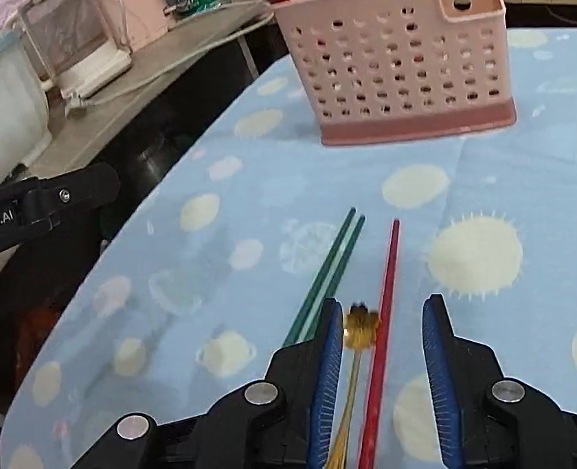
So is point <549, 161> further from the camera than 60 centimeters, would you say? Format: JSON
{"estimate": false}
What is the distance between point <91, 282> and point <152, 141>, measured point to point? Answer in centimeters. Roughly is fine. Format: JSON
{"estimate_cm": 38}
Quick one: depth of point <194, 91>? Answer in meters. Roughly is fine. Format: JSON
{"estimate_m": 0.82}
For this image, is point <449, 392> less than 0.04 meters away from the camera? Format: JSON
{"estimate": false}
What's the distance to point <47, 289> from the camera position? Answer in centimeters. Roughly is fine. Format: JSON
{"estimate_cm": 74}
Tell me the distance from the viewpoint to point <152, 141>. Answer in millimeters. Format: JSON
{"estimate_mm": 717}
